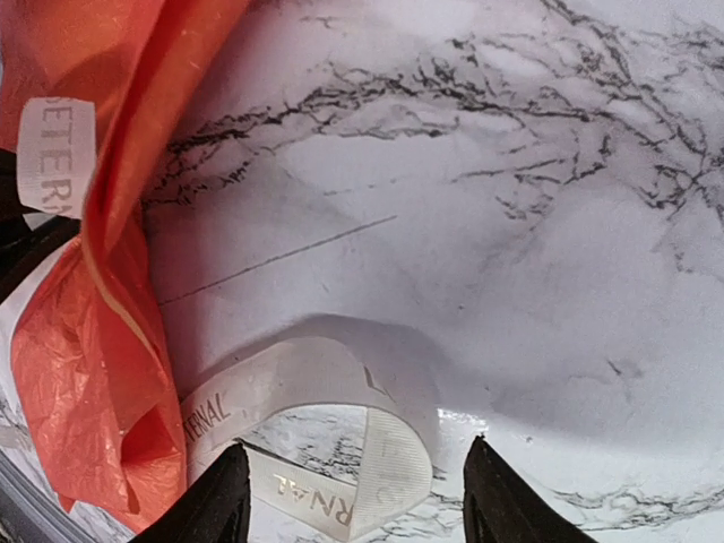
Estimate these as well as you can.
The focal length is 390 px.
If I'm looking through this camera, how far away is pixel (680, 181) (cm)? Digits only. 7.9
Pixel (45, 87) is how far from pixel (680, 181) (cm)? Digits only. 23.5
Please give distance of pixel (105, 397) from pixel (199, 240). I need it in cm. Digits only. 6.1
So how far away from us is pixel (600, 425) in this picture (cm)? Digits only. 9.8
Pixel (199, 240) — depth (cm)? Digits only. 12.8
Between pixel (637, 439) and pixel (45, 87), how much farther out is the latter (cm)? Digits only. 2.7
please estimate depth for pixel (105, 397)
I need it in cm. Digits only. 9.8
